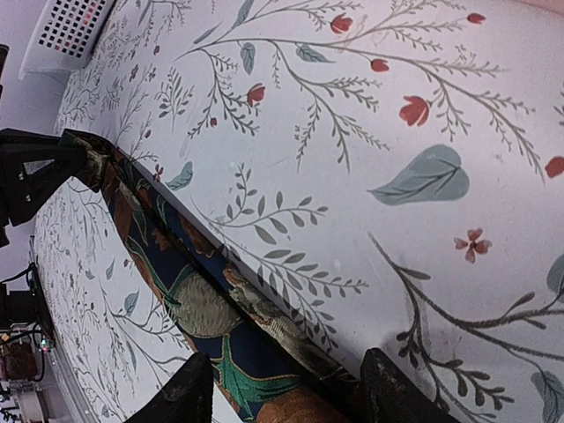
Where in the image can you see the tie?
(198, 308)

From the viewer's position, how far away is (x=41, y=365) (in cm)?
44.7

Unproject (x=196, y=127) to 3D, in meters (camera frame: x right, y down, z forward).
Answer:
(-0.050, -0.047, 0.164)

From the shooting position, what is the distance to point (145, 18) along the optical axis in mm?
250

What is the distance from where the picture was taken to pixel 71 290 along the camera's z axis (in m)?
0.295

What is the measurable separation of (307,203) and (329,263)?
0.025m

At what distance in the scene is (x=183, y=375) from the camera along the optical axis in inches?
2.90

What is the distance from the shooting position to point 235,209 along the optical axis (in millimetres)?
139

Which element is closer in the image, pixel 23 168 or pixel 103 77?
pixel 23 168

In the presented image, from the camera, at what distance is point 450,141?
87 mm

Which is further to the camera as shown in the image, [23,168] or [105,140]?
[105,140]

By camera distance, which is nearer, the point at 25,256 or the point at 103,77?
the point at 103,77

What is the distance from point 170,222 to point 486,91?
0.532 ft

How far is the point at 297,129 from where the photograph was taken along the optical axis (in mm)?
123

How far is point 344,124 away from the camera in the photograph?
11.1 centimetres

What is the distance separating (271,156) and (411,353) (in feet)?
0.316

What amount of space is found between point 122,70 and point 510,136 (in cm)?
32.4

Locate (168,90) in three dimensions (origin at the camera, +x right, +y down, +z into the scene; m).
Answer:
(-0.081, -0.084, 0.190)
